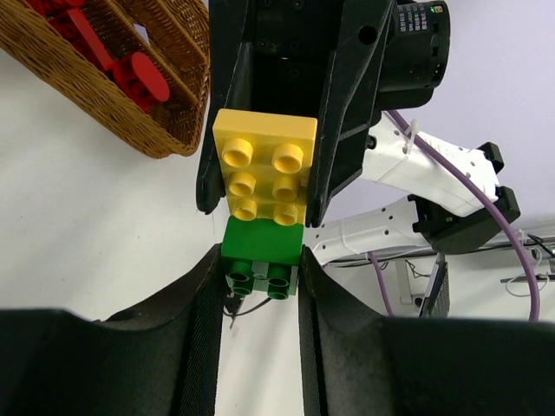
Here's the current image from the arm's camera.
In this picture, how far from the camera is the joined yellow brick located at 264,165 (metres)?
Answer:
Approximately 0.110 metres.
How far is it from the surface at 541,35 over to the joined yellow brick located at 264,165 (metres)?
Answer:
approx 0.695 metres
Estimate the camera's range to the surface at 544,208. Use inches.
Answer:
The depth is 28.7 inches.
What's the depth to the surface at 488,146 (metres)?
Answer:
That's 0.369 metres.
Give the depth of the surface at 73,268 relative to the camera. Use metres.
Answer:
Depth: 0.343 metres.
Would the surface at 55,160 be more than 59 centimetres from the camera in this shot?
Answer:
no
